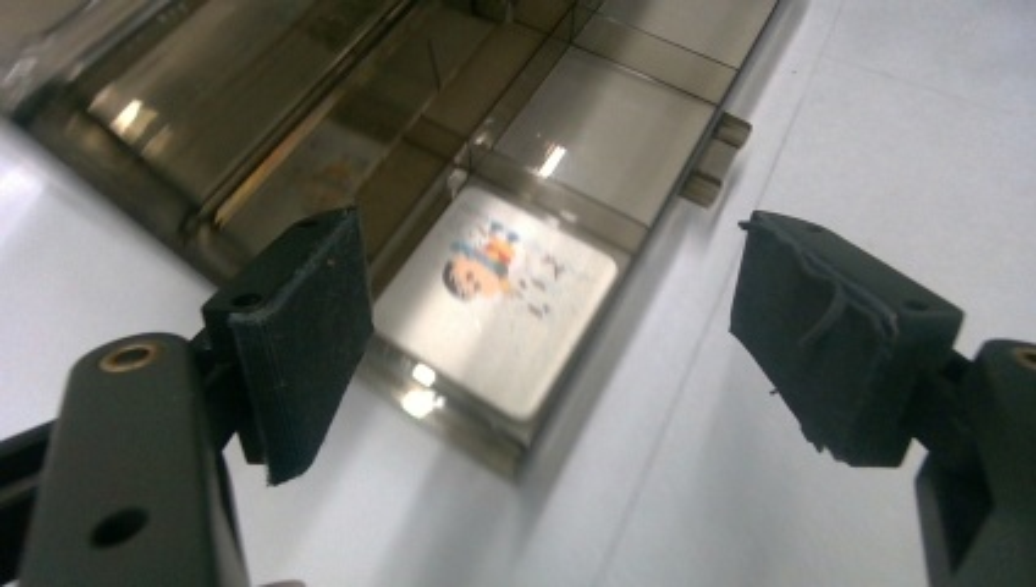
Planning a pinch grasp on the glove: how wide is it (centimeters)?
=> I can't see the glove here.
Find the small picture card. Give the pixel, then the depth in centimeters.
=> x=499, y=309, 16.7 cm
